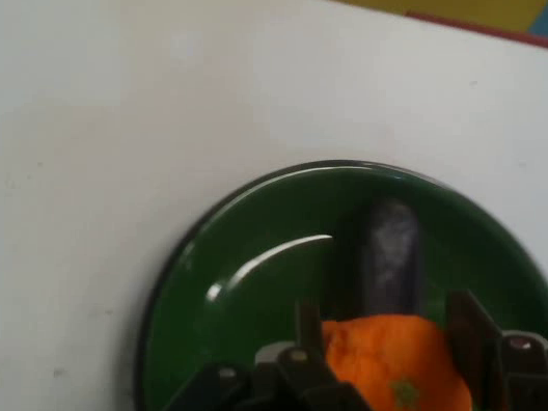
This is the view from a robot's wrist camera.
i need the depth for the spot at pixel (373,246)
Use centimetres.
Looks like 30.4 centimetres.
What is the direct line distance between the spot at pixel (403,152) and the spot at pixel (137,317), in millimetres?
It's about 176 millimetres.
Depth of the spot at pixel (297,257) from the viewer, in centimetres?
The camera is 32.4 centimetres from the spot at pixel (297,257).
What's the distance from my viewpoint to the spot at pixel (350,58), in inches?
The spot at pixel (350,58) sits about 15.1 inches away.
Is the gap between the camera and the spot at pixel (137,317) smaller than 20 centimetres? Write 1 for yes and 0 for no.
0
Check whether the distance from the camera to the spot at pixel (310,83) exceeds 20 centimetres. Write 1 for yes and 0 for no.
1
